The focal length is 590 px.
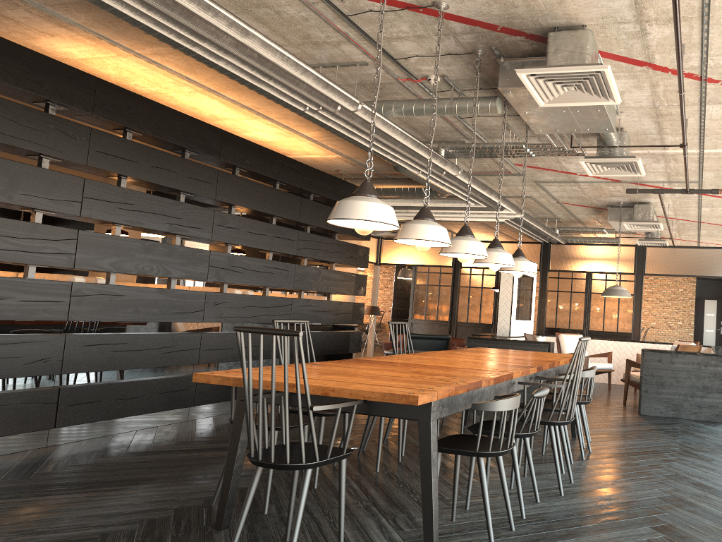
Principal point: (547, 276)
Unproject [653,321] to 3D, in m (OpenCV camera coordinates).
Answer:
(2.98, 1.24, 16.31)

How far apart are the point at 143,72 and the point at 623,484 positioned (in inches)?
212

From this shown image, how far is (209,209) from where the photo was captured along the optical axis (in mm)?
5469

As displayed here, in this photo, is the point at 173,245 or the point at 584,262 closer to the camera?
the point at 173,245

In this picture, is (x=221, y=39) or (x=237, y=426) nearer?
(x=237, y=426)

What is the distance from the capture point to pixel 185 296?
5257mm

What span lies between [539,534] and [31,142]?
426cm

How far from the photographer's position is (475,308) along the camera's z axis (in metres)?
13.7

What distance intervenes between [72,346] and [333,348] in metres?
3.25

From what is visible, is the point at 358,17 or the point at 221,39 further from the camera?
the point at 358,17

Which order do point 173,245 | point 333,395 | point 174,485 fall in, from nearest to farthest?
point 333,395, point 174,485, point 173,245

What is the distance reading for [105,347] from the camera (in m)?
4.57

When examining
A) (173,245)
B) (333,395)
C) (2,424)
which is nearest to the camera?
(333,395)

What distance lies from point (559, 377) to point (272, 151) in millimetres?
4099

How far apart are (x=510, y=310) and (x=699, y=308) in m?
10.7

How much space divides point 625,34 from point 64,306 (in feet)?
14.6

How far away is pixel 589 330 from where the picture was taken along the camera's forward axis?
13.0m

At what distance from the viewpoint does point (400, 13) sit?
3902 mm

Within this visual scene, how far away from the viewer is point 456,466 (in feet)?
10.6

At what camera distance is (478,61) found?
456 centimetres

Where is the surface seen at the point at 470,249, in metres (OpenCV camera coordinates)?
(-0.54, -0.19, 4.13)

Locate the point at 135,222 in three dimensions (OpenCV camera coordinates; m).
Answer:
(-3.34, -0.44, 4.76)

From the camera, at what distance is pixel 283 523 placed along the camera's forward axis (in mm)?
3046
